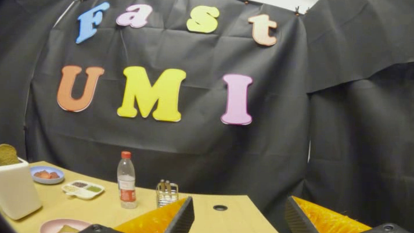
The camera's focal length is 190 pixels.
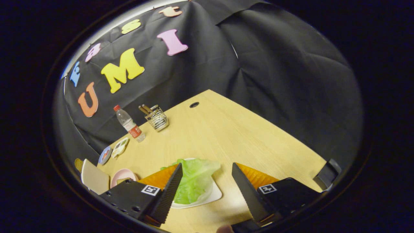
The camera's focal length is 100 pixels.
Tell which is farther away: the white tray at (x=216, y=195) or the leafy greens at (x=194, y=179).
the leafy greens
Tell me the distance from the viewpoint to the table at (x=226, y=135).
0.270 m
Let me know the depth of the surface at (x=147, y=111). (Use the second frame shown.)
0.380 m
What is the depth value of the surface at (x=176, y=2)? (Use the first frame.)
1.053 m
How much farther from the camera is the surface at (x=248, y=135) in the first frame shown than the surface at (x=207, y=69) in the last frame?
0.235 m
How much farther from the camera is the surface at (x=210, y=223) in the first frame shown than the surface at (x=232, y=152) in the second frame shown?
0.258 m
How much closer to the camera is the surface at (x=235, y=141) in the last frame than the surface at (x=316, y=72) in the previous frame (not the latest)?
0.681 m
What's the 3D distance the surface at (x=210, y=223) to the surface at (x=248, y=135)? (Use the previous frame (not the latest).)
0.613 m
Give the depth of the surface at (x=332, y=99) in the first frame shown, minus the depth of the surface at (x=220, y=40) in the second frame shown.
0.151 m
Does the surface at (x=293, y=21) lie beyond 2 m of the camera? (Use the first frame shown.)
nope
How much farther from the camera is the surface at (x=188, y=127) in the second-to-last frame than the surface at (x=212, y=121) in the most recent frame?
0.621 m
